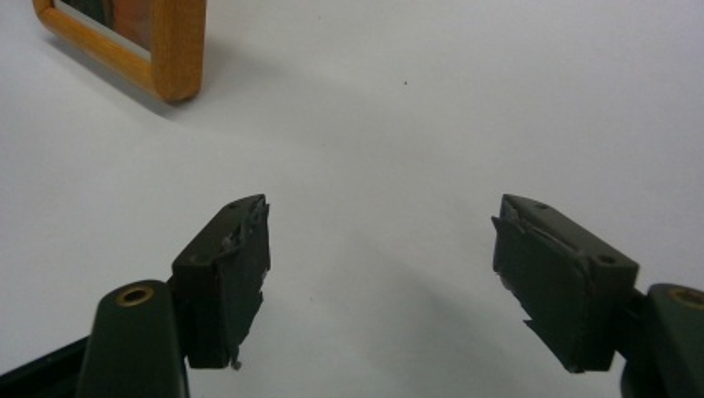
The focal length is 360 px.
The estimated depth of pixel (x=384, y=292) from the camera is 127 mm.
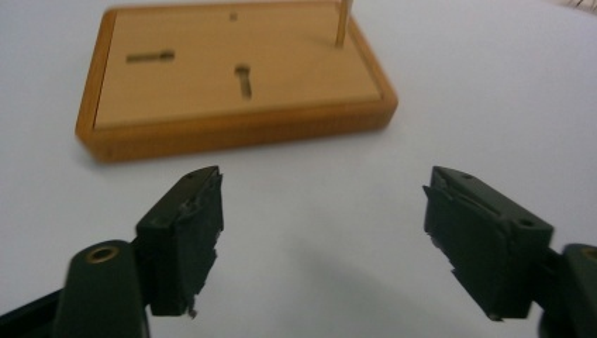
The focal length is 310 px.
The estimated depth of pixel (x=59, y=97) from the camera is 191 mm.
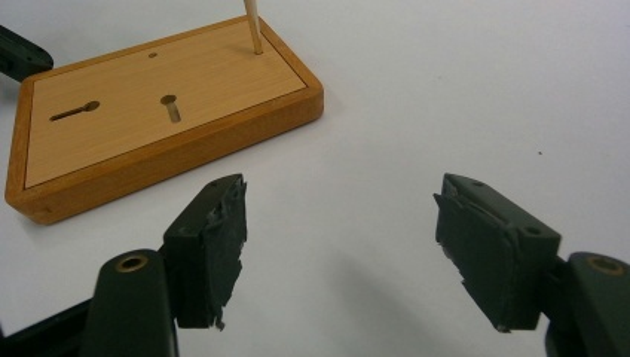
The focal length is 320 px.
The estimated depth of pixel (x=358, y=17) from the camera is 289 mm.
